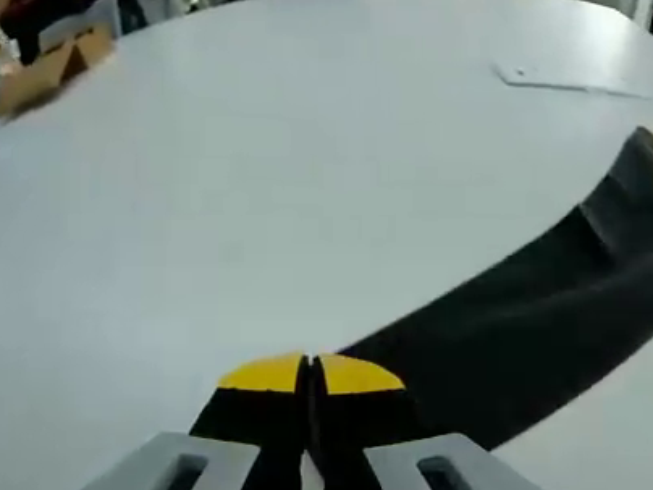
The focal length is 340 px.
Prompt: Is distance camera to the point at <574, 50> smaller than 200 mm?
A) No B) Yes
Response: A

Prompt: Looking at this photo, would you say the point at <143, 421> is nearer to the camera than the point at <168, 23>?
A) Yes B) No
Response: A

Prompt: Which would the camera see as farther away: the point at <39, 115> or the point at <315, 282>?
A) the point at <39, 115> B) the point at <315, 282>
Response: A

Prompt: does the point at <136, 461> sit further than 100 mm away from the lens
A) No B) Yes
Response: A

